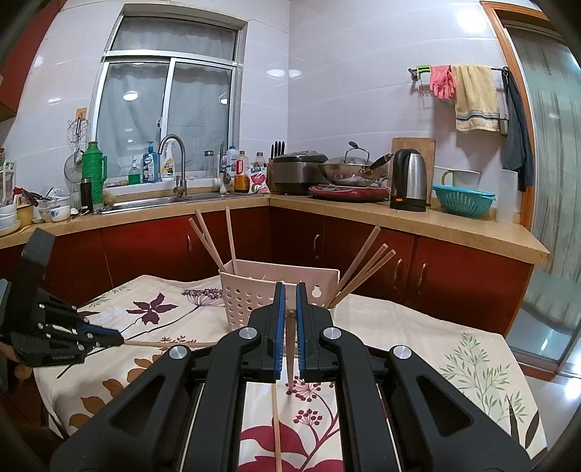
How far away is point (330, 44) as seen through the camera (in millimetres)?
1225

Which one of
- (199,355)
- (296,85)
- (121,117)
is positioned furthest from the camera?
(296,85)

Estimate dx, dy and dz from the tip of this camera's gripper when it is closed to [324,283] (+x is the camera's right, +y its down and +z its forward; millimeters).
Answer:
(53, 44, 233)

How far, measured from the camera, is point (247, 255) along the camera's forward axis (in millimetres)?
1080

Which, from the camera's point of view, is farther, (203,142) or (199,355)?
(203,142)

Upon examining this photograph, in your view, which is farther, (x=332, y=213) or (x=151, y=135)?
(x=151, y=135)

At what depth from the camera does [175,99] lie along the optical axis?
4.184 ft

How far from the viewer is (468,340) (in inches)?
12.46

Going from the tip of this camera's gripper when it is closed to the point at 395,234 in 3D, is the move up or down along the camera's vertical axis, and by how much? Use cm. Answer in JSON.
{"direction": "up", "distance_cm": 3.4}

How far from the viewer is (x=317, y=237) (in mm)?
886

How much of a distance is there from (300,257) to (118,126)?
151.6 centimetres

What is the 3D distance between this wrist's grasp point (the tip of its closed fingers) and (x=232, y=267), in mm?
276

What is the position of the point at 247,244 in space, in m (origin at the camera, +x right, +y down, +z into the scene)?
(-0.210, 0.052, 1.069)

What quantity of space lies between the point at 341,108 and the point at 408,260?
117.4 cm

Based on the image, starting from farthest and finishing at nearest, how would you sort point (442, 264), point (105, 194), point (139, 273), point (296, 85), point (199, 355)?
point (296, 85) → point (105, 194) → point (139, 273) → point (442, 264) → point (199, 355)

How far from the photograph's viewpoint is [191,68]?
1268 millimetres

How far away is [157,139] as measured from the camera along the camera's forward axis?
1267 millimetres

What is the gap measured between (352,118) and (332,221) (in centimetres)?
87.2

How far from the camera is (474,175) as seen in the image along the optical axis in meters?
0.662

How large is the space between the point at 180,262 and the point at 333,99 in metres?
1.392

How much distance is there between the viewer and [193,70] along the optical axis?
4.215 feet

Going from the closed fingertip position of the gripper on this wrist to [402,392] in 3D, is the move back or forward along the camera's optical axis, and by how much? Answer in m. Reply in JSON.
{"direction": "back", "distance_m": 0.086}

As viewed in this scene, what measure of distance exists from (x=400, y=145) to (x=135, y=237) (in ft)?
4.379

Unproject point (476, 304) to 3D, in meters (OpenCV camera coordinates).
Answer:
(0.517, 0.196, 0.441)

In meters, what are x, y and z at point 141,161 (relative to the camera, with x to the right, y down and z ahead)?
(-0.941, -0.456, 1.121)

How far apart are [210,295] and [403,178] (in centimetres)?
72.7

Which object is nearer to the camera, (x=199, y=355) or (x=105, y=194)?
(x=199, y=355)
